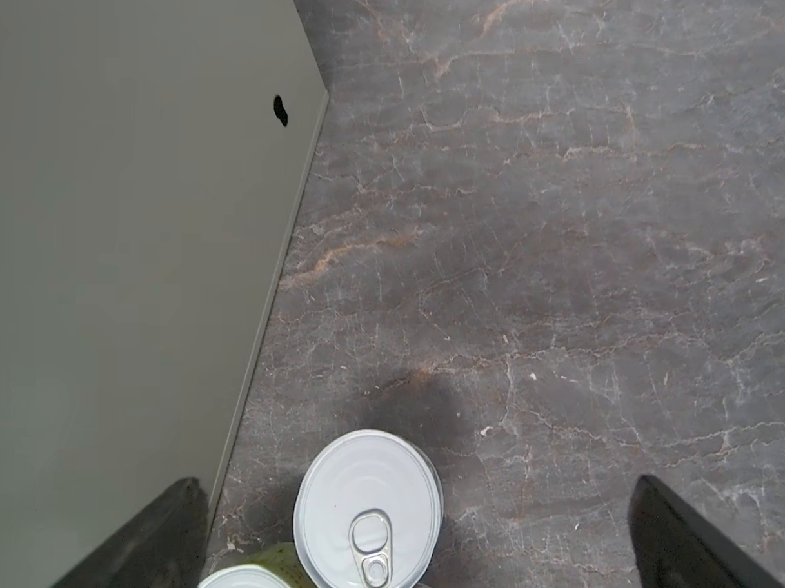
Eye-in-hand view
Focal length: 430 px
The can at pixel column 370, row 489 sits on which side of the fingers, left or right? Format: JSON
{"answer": "left"}

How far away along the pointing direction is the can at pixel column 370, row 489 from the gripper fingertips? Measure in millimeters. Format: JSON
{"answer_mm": 91}

